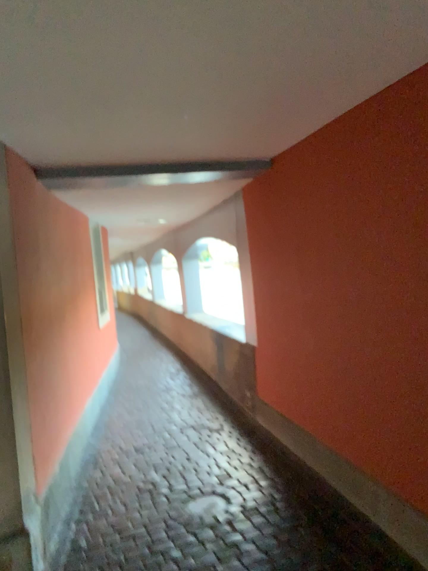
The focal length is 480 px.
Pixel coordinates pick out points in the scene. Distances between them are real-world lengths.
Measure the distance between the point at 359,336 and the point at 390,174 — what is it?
2.78ft

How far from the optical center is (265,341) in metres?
3.81

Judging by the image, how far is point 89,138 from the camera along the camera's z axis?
231cm

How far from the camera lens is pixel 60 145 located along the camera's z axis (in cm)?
237

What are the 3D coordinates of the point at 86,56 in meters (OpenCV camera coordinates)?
(-0.38, -0.68, 1.46)

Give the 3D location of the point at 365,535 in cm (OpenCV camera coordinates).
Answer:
(75, 126, 236)

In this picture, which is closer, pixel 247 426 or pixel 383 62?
pixel 383 62

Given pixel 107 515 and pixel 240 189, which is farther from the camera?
pixel 240 189

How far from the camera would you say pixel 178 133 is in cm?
240

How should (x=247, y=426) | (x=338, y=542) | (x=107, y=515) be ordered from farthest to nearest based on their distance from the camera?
(x=247, y=426) → (x=107, y=515) → (x=338, y=542)

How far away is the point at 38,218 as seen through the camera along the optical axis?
283 cm

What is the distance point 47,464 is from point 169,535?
0.75m

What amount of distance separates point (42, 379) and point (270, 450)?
169 cm

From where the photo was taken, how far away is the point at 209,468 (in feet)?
10.7

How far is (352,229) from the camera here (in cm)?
243

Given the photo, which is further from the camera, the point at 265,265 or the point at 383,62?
the point at 265,265

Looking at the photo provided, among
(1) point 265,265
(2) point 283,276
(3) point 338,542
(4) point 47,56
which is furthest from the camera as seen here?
(1) point 265,265

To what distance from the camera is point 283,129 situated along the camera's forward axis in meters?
2.53

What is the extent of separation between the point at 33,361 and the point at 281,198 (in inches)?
73.3

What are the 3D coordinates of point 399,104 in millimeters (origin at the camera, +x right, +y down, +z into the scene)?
(764, -716, 1972)

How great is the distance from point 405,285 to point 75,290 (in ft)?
9.67

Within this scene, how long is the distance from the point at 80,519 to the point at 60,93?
2317 millimetres

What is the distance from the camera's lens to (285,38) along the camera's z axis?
1490 millimetres
